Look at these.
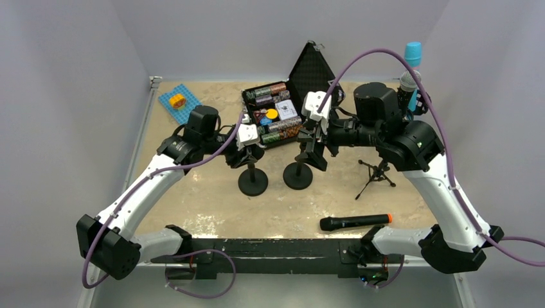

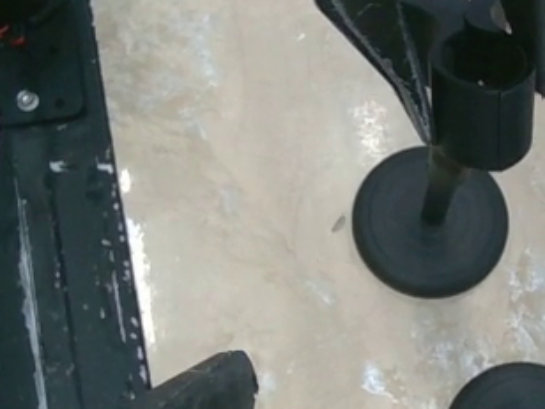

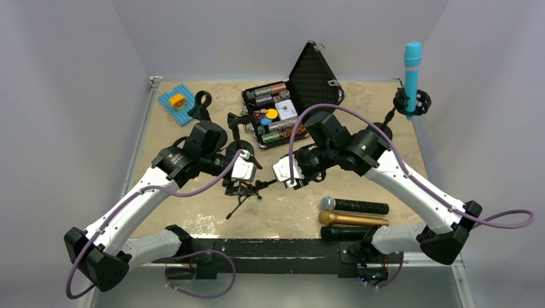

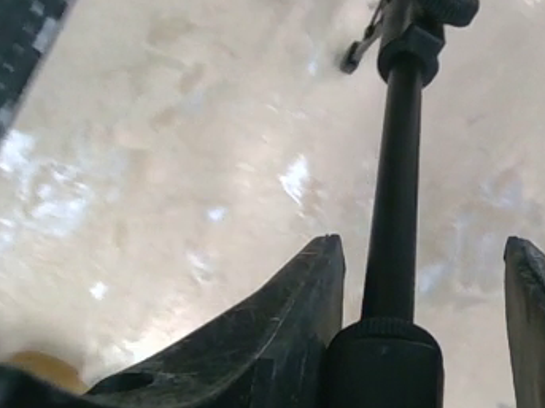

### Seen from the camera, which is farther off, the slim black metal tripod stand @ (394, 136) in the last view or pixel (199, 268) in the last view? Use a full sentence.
As for the slim black metal tripod stand @ (394, 136) in the last view and pixel (199, 268) in the last view, the farther away is pixel (199, 268) in the last view.

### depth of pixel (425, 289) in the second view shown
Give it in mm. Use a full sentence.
The image puts pixel (425, 289) in the second view shown at a depth of 518 mm.

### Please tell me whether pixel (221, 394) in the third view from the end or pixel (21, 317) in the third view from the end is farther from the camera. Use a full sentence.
Of pixel (221, 394) in the third view from the end and pixel (21, 317) in the third view from the end, the camera is farther from pixel (21, 317) in the third view from the end.

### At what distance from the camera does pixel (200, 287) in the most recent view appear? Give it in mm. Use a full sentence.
Pixel (200, 287) in the most recent view sits 398 mm from the camera.

